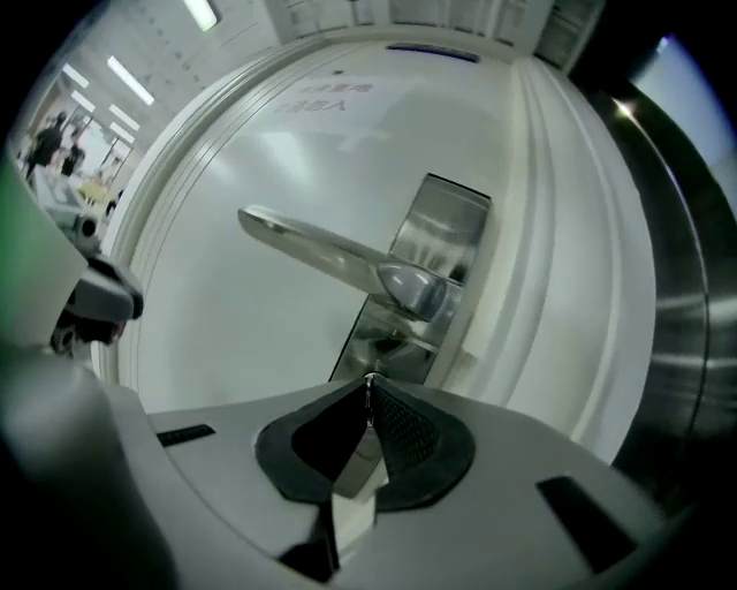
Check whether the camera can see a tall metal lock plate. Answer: Yes
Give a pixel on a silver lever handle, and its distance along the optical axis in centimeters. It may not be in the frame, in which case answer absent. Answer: 335,254, 8.3 centimetres
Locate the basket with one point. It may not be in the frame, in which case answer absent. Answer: absent
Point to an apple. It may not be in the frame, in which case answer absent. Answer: absent
